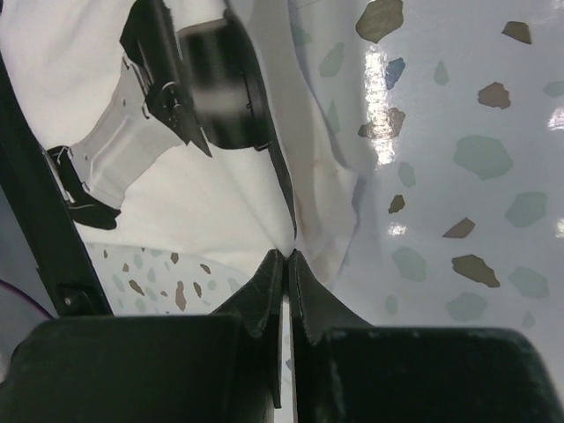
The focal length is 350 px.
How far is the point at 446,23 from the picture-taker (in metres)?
0.12

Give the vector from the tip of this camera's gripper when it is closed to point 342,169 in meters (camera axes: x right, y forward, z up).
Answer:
(0.026, 0.009, 0.040)

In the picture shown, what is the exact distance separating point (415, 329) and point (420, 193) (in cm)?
12.6

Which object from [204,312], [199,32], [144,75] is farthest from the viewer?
[204,312]

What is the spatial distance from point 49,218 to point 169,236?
19.3 centimetres

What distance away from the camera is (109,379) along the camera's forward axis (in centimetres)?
3.0

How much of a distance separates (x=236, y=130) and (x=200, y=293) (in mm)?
169

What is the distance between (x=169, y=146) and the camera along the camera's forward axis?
196 millimetres

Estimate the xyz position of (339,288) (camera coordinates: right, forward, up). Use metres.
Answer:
(0.028, 0.192, -0.040)

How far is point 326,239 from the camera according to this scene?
0.17 m

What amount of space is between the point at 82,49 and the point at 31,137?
0.17 metres

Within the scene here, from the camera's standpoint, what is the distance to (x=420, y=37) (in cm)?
12.8

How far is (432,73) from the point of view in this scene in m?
0.13

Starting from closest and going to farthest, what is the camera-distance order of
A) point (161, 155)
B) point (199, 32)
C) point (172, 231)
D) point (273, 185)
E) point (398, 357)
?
point (398, 357)
point (199, 32)
point (273, 185)
point (161, 155)
point (172, 231)

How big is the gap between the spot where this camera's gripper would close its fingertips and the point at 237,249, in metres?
0.08

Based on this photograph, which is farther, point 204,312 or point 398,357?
point 204,312

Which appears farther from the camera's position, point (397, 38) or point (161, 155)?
point (161, 155)

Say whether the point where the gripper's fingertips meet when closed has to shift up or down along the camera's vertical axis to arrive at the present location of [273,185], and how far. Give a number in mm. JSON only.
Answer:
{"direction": "up", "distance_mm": 30}

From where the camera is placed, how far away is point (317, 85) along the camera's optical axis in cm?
15.6

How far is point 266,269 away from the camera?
0.395 feet

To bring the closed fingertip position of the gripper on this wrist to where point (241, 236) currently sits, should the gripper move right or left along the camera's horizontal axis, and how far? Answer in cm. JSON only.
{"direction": "left", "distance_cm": 2.7}

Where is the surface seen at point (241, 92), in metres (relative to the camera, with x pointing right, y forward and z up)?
(-0.017, 0.123, 0.044)

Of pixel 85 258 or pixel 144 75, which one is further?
pixel 85 258

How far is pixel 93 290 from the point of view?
0.35m

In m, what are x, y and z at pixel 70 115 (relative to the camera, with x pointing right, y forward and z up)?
(-0.134, 0.210, 0.063)

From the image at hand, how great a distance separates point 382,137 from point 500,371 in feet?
0.42

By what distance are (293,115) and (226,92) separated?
38mm
